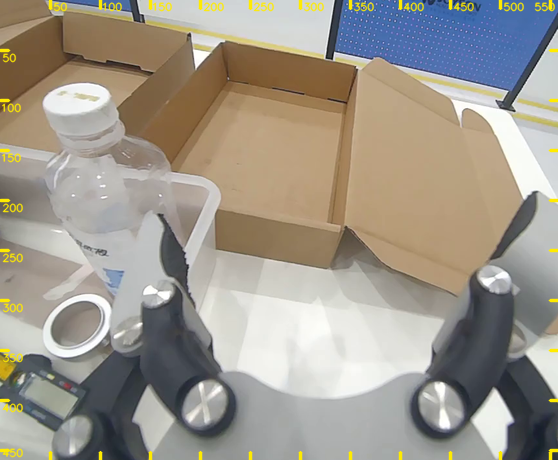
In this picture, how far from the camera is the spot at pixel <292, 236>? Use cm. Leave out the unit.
28.2

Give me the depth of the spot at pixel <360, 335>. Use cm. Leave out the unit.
28.0

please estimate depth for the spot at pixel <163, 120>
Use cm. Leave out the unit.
35.9

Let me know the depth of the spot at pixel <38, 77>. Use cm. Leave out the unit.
47.2

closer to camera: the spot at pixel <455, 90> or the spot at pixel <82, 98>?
spot at pixel <82, 98>

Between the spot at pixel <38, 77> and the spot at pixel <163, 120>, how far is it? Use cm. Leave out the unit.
27.3

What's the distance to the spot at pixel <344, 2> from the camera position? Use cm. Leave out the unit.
166.2

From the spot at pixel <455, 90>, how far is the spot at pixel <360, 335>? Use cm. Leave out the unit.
221.9

